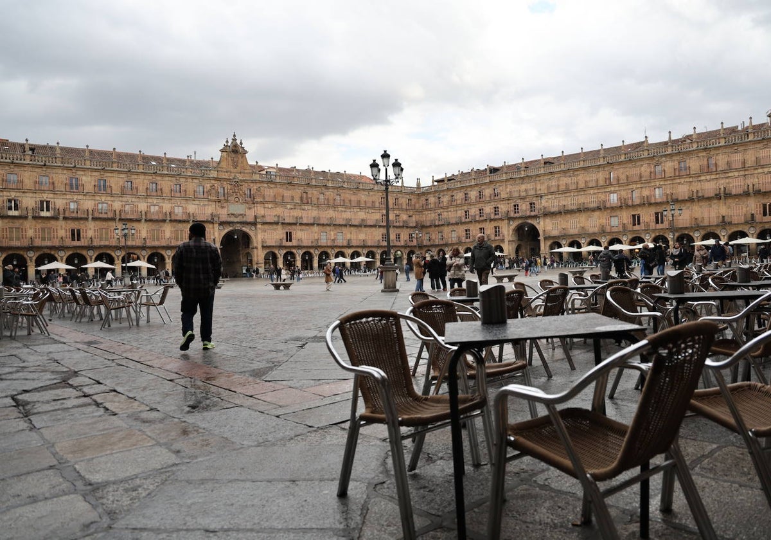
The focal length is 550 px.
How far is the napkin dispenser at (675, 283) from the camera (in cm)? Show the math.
Opposite edges: (675, 270), (675, 294)
Real span ≈ 18.9 cm
Span in the image = 294 - 270 = 24 px
Distance from the camera = focal length × real span / span in the image = 550 × 18.9 / 24 = 433.1 cm
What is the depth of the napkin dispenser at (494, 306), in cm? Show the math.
Opposite edges: (491, 285), (494, 324)
Real span ≈ 18.2 cm
Span in the image = √((494 - 491)² + (324 - 285)²) = 39 px
Distance from the camera = focal length × real span / span in the image = 550 × 18.2 / 39 = 256.7 cm
